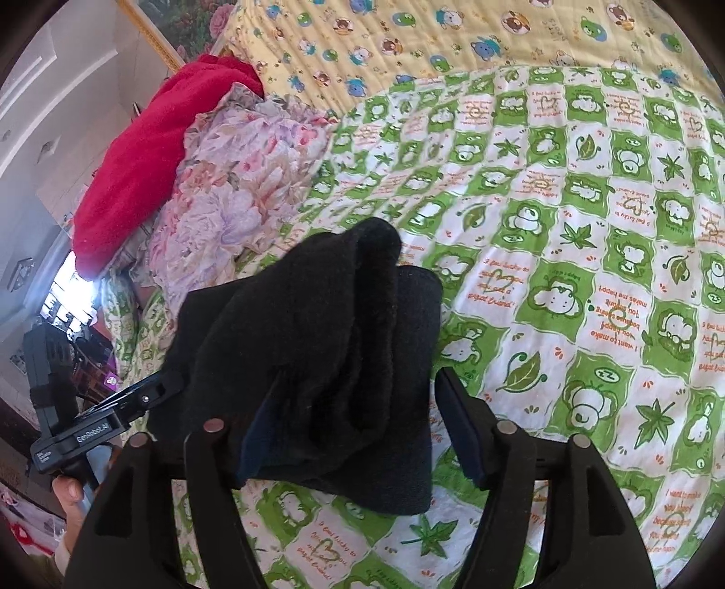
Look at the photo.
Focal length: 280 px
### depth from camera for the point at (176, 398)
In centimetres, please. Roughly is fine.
18

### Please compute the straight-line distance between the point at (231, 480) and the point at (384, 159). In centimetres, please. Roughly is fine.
34

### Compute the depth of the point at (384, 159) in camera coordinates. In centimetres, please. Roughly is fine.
31

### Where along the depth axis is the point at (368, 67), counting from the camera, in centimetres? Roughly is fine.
29

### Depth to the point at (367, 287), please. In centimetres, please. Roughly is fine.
12

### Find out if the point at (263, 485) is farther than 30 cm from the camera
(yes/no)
No

